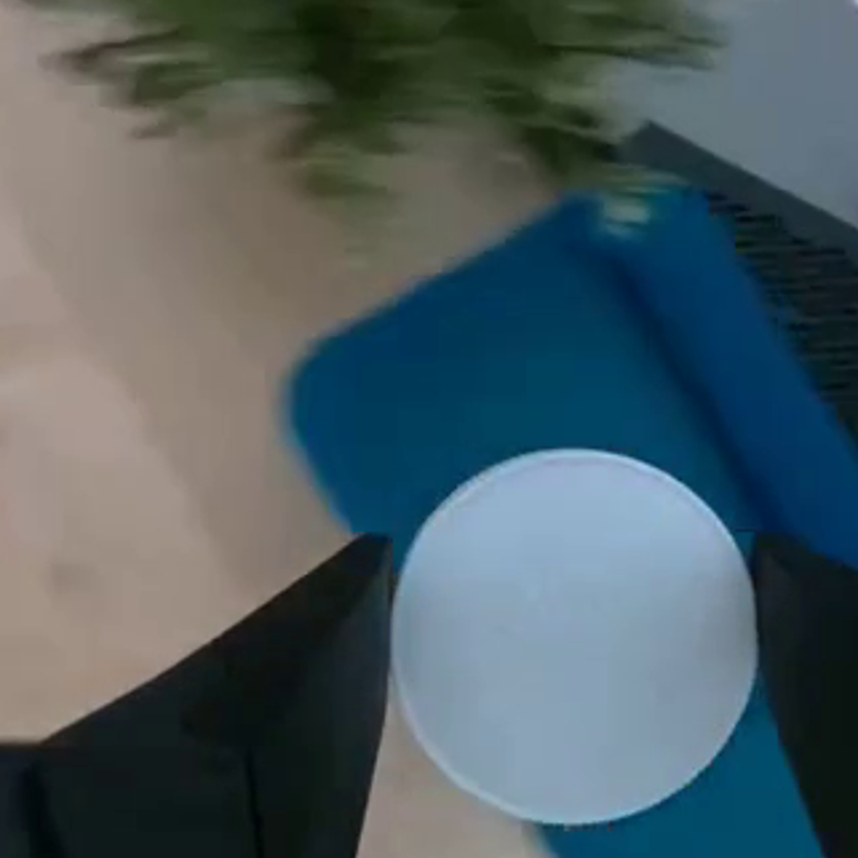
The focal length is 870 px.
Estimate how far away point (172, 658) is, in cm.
26.6
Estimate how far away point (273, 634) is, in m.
0.076
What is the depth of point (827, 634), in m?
0.083
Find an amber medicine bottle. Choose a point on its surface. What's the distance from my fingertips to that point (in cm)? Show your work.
Where the fingertips would meet: at (567, 565), depth: about 10.9 cm
Amber medicine bottle: at (573, 634), depth: about 10.4 cm
Forward = object depth - fingertip depth = 10.4 - 10.9 = -0.5 cm
Right of the fingertips: about 0.0 cm
Down from the fingertips: about 0.7 cm
Distance = sqrt(forward^2 + right^2 + down^2) = sqrt((-0.5)^2 + 0.0^2 + 0.7^2) = 0.9 cm
